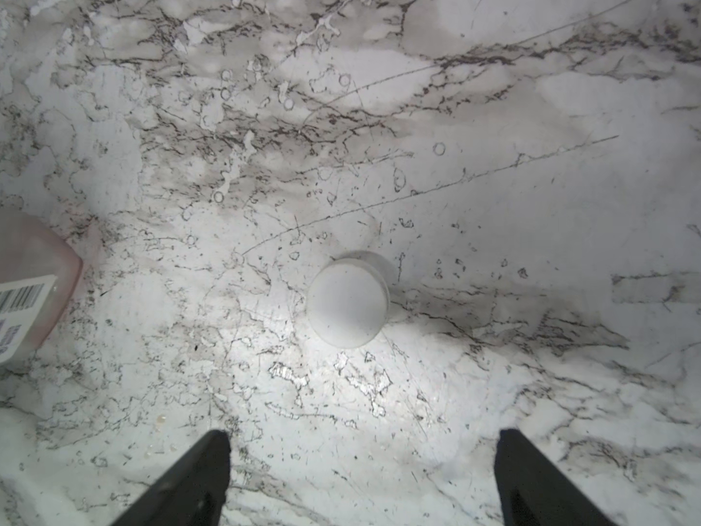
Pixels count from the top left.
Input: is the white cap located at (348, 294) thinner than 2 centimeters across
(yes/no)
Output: No.
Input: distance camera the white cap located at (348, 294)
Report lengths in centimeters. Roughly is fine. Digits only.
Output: 15
